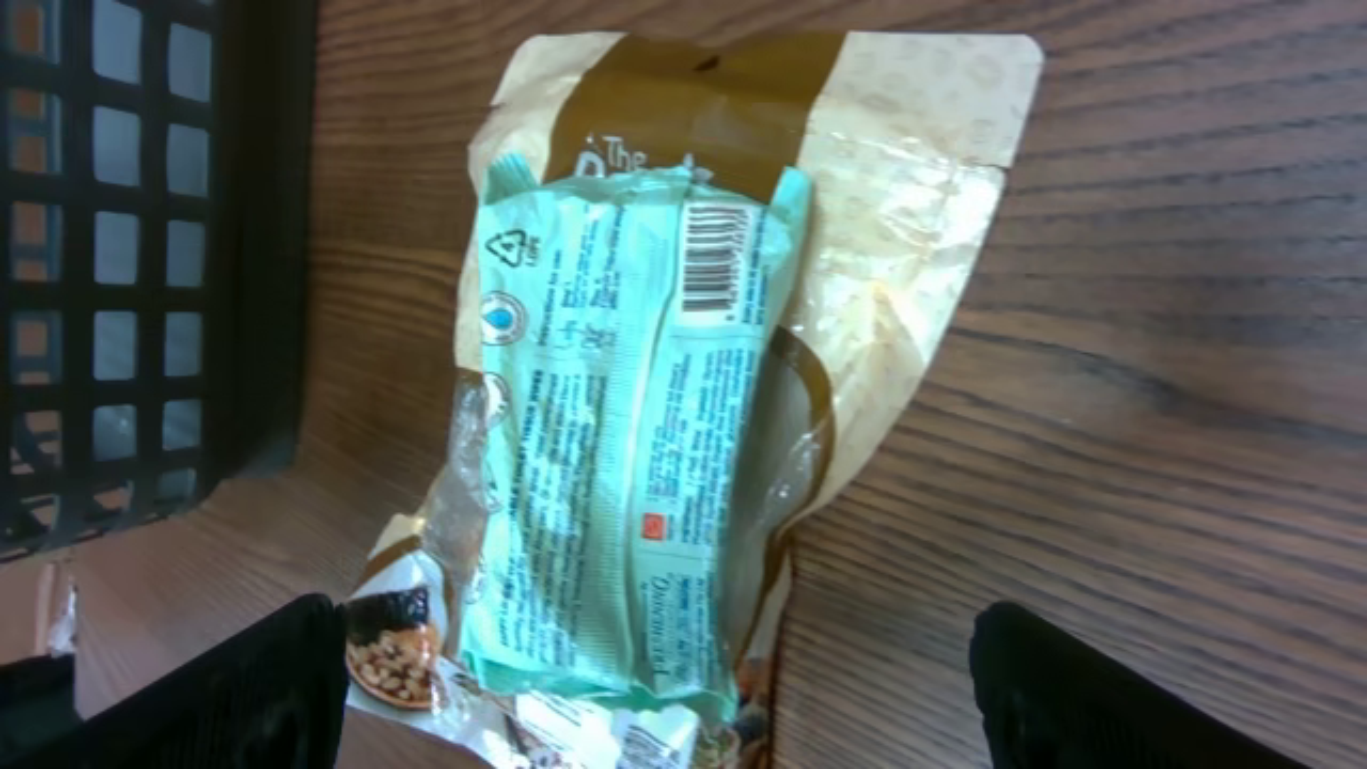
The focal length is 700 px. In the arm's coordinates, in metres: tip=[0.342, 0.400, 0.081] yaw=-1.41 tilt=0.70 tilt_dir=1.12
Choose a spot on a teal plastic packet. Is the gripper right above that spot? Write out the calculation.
Teal plastic packet: at (618, 426)
Where the gripper would land: (885, 515)
Offset right in the picture ≈ -0.041 m
Offset up in the picture ≈ 0.024 m
Picture right, in the arm's axes = (cos(yaw), sin(yaw)) = (cos(-1.41), sin(-1.41)) = (0.160, -0.987)
Picture up, in the arm's axes = (-sin(yaw), cos(yaw)) = (0.987, 0.160)
Move = offset right * picture right + offset up * picture up = -0.041 * (0.160, -0.987) + 0.024 * (0.987, 0.160) = (0.017, 0.044) m
Target = tip + move = (0.342, 0.400) + (0.017, 0.044) = (0.359, 0.444) m
Length of the move = sqrt(0.017^2 + 0.044^2) = 0.047 m
Lined up (within 0.02 m)? 0.047 >= 0.02, so no
